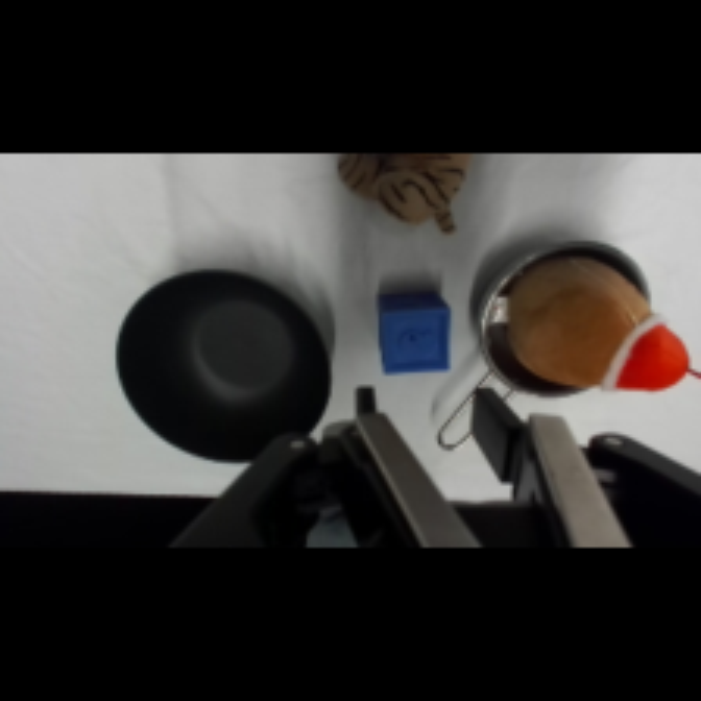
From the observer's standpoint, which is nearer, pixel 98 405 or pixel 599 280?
pixel 599 280

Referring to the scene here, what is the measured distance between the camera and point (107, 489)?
43.9 centimetres

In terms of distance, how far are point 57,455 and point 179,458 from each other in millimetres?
136

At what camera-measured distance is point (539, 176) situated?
31.1cm

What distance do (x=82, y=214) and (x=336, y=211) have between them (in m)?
0.217

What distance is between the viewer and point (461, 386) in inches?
15.15

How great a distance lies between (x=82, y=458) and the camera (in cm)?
42.3

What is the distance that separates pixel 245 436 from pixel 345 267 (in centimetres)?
18.7

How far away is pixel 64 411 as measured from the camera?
40.0 centimetres

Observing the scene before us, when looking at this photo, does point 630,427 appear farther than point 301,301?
Yes

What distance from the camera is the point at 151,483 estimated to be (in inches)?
17.13

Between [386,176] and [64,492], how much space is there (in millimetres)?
506

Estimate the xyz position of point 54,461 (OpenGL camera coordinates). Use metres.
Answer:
(-0.334, -0.120, -0.425)

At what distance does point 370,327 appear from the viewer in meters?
0.361

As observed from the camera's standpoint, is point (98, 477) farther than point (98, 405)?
Yes

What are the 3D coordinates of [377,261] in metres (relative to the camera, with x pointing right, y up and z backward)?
(0.023, 0.084, -0.338)

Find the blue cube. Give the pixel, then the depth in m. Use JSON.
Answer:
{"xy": [414, 330], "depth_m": 0.312}

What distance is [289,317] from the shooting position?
35.2 centimetres
